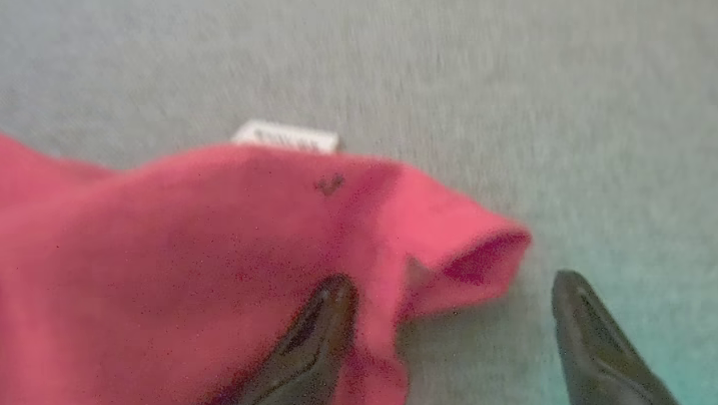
estimated 3D distance, the spot at pixel x=642, y=22 to the spot at pixel x=472, y=383 (cm): 17
estimated 3D distance, the spot at pixel x=536, y=51 to the spot at pixel x=401, y=67 (cm): 5
estimated 3D distance, the spot at pixel x=385, y=77 to the spot at pixel x=709, y=85 (cm): 12
depth reading for the spot at pixel x=642, y=22 (cm): 20
camera-to-spot at pixel x=472, y=383 distance (cm): 11
